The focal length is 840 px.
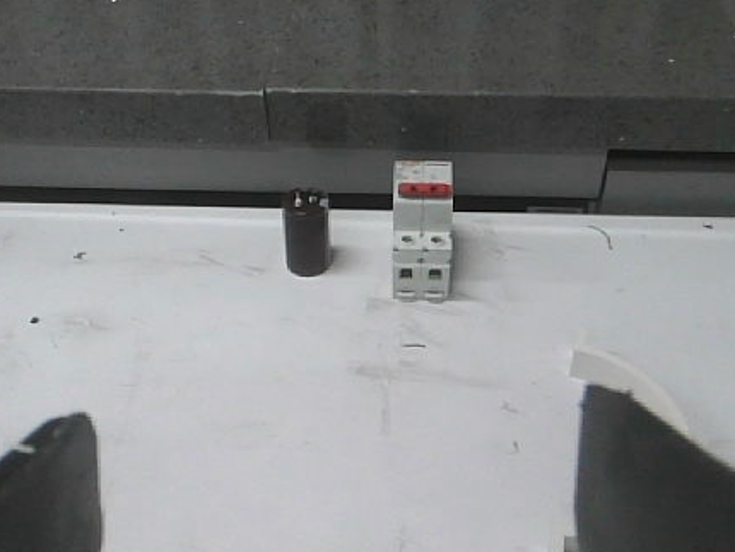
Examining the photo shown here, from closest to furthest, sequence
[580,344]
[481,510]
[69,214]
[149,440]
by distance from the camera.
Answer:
[481,510]
[149,440]
[580,344]
[69,214]

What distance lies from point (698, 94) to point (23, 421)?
17.12 inches

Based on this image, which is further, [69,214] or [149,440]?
[69,214]

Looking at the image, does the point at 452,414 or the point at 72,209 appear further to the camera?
the point at 72,209

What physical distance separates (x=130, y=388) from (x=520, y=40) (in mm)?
347

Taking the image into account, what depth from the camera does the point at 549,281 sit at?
53.7cm

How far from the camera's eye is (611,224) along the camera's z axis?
1.903ft

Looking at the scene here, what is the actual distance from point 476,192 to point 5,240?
1.080 feet

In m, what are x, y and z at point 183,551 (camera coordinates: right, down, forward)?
(-0.085, 0.127, 0.394)

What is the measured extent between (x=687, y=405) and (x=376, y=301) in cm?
18.3

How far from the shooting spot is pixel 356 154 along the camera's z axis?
57.8cm

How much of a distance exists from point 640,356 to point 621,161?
148 millimetres

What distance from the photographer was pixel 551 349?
0.49m

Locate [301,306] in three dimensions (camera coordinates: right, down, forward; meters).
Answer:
(-0.041, 0.019, 0.520)

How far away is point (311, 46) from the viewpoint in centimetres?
58.0

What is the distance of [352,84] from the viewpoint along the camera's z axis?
53.8cm

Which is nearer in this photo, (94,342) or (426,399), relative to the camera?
(426,399)

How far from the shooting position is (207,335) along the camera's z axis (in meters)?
0.50

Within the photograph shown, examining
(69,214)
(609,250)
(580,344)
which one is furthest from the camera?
(69,214)

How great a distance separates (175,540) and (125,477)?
0.05 meters

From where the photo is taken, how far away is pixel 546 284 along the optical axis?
21.07 inches

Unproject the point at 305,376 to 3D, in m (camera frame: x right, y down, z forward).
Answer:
(-0.035, 0.057, 0.476)

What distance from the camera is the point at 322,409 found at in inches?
18.06
